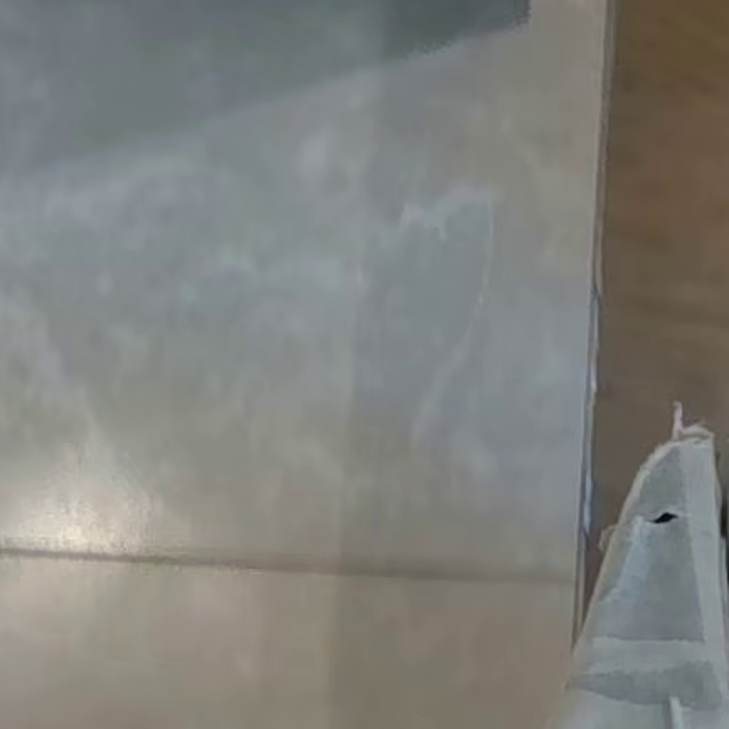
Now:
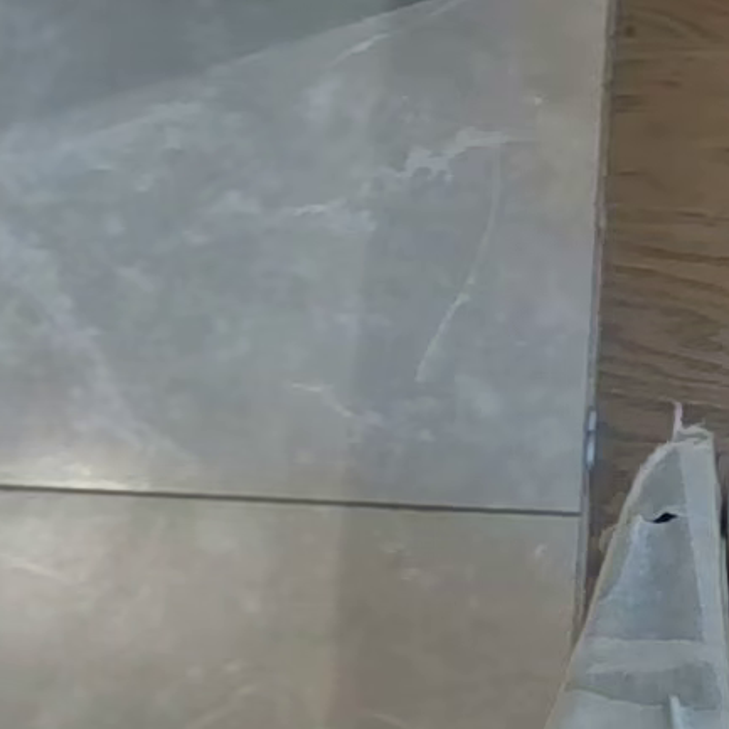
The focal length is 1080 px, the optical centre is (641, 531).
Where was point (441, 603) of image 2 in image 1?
[437, 668]
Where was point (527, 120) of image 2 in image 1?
[523, 176]
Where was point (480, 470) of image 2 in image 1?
[475, 533]
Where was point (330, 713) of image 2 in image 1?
out of view
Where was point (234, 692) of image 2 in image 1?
out of view
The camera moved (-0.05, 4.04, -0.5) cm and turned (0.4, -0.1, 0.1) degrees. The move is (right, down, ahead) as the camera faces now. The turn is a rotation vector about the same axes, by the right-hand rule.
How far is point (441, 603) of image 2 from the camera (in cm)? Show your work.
Match in image 1: (437, 668)
Lens distortion: small
With the camera's turn undone = (437, 668) rotated by (-0.4, 0.1, -0.1) degrees = (439, 676)
Shift in y = 676 - 603 = 73 px
Pixels from centre = 676 - 531 = 145 px
Depth = (focal length * move down - pixels from centre * move ahead) / shift = (1080 * 4.04 - 145 * (-0.5)) / 73 = (4363.2 - (-72.5)) / 73 = 4435.7 / 73 = 60.8 cm
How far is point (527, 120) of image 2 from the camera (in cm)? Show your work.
Match in image 1: (523, 176)
Lens distortion: small
With the camera's turn undone = (523, 176) rotated by (-0.4, 0.1, -0.1) degrees = (525, 185)
Shift in y = 185 - 120 = 65 px
Pixels from centre = 185 - 531 = -346 px
Depth = (focal length * move down - pixels from centre * move ahead) / shift = (1080 * 4.04 - (-346) * (-0.5)) / 65 = (4363.2 - 173) / 65 = 4190.2 / 65 = 64.5 cm
